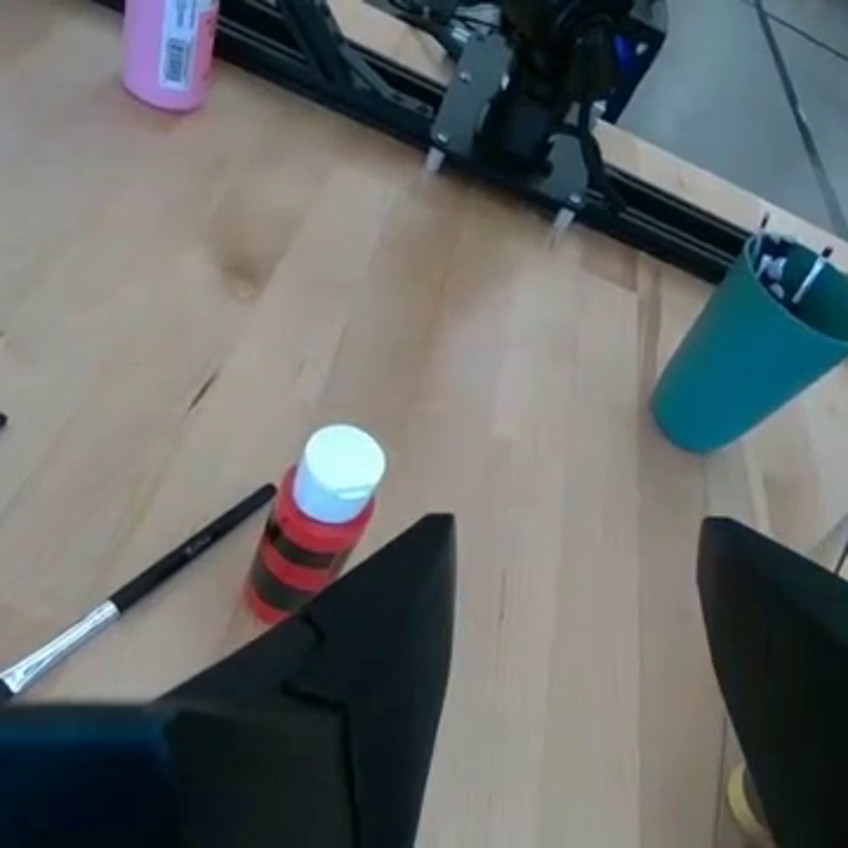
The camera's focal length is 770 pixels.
Sorting the image centre and the teal cup by x ascending, which comes first, the object or the centre?
Answer:
the centre
Nudging the teal cup so it sits further from the image's vertical centre line means moving it which way, right or left?
Answer:
right
Does the white cap near (342, 462) miss out on being the less distant of it and the teal cup from the lens?
Answer:
no
